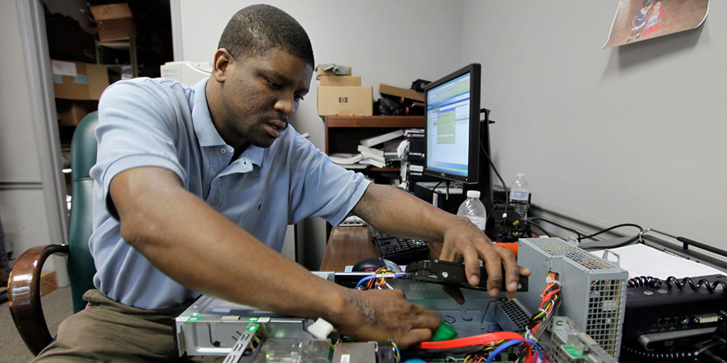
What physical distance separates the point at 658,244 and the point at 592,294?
58cm

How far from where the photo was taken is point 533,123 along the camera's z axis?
1.34 m

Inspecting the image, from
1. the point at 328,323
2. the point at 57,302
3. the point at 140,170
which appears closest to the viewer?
the point at 328,323

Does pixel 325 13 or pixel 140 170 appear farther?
pixel 325 13

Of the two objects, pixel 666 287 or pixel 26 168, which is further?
pixel 26 168

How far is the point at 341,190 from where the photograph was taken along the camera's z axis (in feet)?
3.15

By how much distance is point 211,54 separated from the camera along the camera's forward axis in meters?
2.28

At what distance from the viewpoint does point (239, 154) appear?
3.06ft

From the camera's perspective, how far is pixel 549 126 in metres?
1.23

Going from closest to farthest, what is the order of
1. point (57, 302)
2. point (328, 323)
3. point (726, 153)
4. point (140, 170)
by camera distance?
point (328, 323)
point (140, 170)
point (726, 153)
point (57, 302)

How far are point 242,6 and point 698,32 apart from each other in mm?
2389

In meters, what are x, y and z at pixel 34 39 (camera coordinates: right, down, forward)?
(-2.22, -0.96, 2.13)

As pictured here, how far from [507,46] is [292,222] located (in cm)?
135

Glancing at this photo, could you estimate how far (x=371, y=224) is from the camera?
3.04 feet

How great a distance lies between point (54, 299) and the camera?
2.18 metres

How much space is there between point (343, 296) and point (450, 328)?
17cm

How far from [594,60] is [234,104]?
110 centimetres

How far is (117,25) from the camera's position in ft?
9.41

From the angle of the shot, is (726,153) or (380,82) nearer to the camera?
(726,153)

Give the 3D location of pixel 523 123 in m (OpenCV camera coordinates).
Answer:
(0.72, -0.26, 1.42)

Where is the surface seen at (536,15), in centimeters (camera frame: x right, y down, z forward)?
(72, -70, 132)

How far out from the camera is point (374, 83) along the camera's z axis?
7.70 feet

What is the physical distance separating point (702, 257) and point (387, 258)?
0.72 meters
